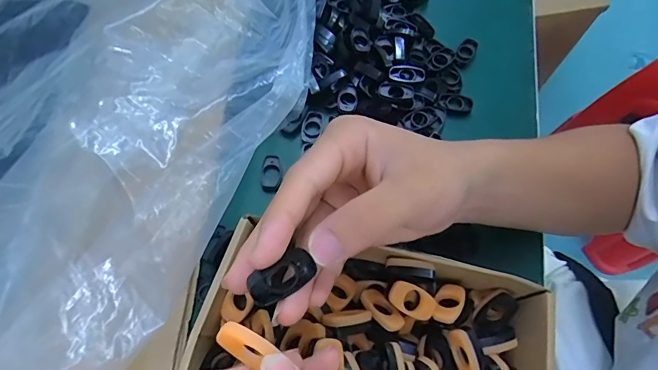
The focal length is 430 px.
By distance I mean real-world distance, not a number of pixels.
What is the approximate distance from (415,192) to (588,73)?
5.038 ft

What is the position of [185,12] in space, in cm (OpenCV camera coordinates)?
(-7.7, -9.3, 23.1)

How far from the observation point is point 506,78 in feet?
1.388

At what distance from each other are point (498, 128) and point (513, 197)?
14.0 cm

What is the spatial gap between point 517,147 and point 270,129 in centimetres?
17.6

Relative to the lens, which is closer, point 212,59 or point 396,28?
point 212,59

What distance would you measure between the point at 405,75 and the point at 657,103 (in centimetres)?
74.8

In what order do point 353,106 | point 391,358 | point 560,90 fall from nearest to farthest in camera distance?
point 391,358 < point 353,106 < point 560,90

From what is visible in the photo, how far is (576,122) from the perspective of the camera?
41.50 inches

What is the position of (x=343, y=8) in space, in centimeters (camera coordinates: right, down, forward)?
(1.5, -17.8, 43.5)

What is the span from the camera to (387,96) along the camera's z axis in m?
0.386

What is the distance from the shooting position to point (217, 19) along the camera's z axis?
0.243 m

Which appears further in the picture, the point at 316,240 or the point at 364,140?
the point at 364,140

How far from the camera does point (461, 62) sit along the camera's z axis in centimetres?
42.5

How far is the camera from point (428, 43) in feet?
1.406

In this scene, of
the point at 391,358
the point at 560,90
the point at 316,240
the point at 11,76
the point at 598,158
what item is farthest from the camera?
the point at 560,90

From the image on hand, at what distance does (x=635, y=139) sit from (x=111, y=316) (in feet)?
1.239

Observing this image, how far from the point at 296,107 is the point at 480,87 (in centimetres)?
25.4

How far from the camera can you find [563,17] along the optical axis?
39.54 inches

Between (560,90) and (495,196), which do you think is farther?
(560,90)

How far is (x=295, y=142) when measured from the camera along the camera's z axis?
0.386 metres

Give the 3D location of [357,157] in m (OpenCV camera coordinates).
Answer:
(0.015, -0.014, 0.221)

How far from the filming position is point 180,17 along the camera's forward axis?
0.755ft
